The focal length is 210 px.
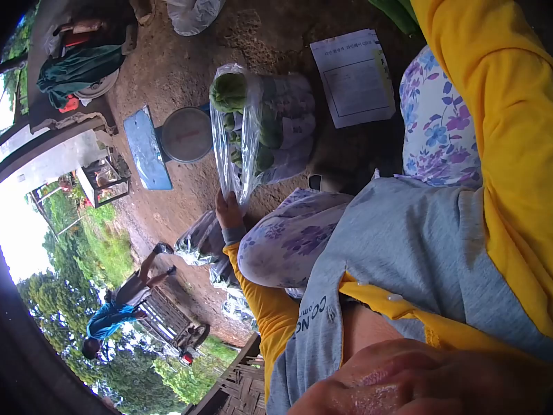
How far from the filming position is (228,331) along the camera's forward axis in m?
2.533

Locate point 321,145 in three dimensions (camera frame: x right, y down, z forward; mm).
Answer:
(143, -199, 647)

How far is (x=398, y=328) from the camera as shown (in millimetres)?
123

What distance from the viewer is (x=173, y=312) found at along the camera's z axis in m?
2.252

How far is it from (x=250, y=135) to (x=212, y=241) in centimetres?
66.2

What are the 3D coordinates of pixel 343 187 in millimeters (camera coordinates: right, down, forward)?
(211, -64, 645)

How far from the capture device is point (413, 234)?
154 millimetres

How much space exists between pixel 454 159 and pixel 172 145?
795 mm

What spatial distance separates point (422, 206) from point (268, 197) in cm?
72.5

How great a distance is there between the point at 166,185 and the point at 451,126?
74.2 cm

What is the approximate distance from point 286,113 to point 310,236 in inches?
11.22

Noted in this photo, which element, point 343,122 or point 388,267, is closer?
point 388,267

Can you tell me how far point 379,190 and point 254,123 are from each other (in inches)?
10.17

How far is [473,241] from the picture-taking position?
79 mm

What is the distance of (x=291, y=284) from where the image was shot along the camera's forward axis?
398 mm

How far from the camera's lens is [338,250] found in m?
0.252

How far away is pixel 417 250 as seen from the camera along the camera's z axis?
0.143 metres

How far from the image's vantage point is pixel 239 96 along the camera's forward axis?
34.2cm

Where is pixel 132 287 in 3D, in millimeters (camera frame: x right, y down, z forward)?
(-1383, 748, 1581)
